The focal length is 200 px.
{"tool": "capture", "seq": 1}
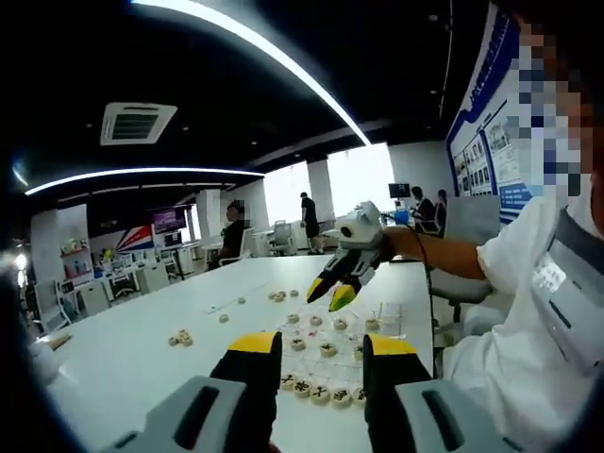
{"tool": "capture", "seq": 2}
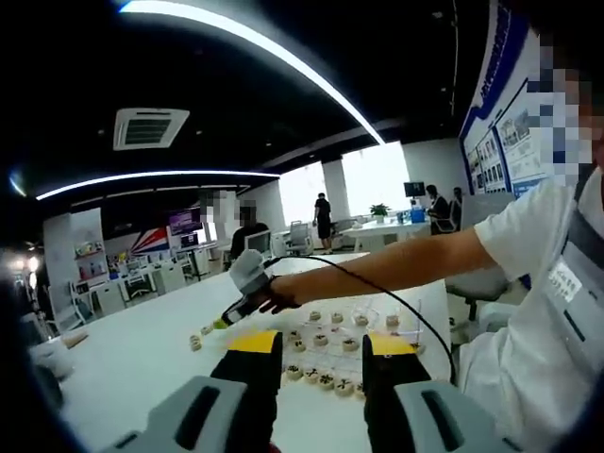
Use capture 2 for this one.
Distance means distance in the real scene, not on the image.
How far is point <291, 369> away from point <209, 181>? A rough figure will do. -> Estimated: 617 centimeters.
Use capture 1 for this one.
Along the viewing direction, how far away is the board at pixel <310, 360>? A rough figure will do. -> Close to 29 centimeters.
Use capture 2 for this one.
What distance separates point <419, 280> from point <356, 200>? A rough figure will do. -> It's about 479 centimeters.
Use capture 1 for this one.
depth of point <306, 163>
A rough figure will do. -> It's roughly 520 centimeters from the lens.
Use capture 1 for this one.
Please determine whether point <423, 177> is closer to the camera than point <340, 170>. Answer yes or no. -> Yes
